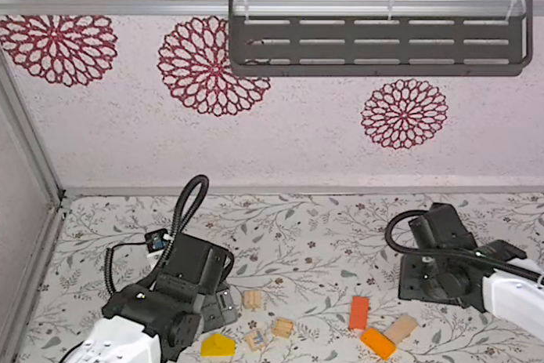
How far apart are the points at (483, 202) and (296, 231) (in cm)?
40.3
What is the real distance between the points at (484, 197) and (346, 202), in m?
0.296
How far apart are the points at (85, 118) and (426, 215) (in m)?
0.736
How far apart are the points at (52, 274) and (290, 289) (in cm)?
45.4
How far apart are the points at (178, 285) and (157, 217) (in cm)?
58.7
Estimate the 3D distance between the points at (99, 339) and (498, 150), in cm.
95.4
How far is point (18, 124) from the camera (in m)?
1.113
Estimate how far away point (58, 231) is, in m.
1.195
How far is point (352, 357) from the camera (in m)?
0.996
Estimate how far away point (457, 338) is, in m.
1.020
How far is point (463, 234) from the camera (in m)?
0.737
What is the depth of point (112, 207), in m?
1.217
